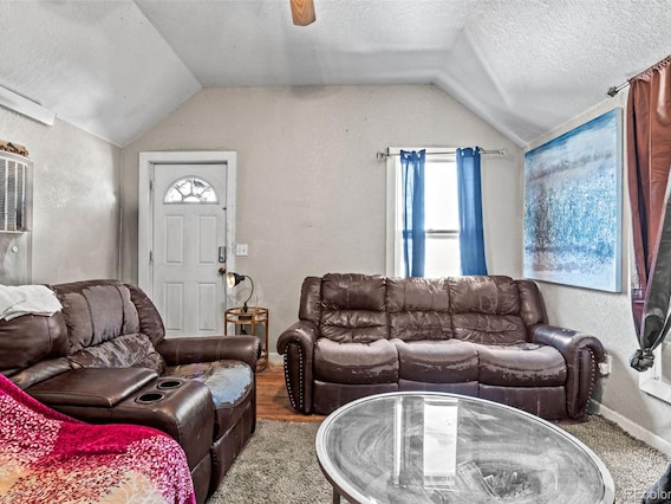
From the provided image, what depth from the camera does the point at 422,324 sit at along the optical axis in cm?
321

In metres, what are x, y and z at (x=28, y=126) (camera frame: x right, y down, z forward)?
(-2.24, -0.92, 2.60)

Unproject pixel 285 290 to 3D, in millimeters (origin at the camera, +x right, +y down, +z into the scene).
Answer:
(-530, 402, 3823)

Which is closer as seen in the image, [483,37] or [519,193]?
[483,37]

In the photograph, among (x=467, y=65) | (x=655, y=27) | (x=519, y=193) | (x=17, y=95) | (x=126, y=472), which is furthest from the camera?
(x=519, y=193)

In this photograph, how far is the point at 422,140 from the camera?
12.5 feet

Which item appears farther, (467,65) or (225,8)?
(467,65)

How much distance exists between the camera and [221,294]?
3837 millimetres

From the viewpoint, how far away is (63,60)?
2.50 m

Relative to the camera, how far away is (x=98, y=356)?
1930mm

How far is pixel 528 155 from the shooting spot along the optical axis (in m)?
3.64

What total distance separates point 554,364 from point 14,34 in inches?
159

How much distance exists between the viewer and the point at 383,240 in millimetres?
3817

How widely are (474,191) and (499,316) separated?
124 cm

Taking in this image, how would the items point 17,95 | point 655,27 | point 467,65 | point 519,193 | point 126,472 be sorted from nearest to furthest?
point 126,472 < point 655,27 < point 17,95 < point 467,65 < point 519,193

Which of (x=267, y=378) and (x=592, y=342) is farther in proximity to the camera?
(x=267, y=378)

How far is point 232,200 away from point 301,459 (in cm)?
261

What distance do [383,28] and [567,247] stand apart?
2265mm

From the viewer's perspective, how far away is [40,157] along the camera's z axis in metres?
2.71

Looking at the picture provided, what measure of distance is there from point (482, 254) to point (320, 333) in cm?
177

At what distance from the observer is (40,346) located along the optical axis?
1.61 m

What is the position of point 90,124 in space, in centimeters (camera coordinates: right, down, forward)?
(-221, -114, 322)

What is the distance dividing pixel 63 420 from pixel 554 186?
3649 mm
